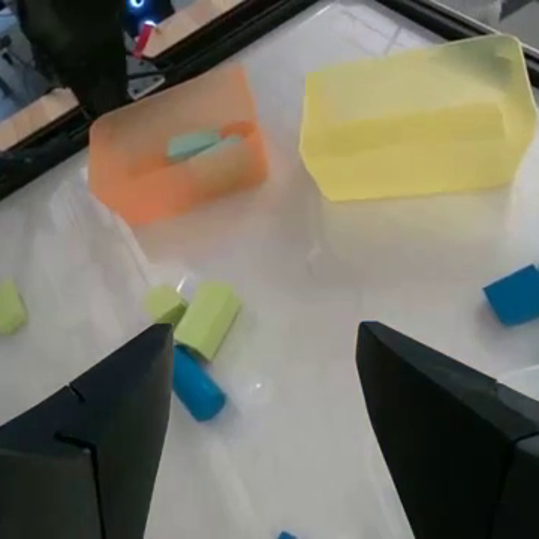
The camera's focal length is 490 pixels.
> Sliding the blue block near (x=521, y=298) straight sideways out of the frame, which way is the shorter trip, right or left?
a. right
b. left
a. right
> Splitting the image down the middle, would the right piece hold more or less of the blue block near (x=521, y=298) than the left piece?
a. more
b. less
a. more
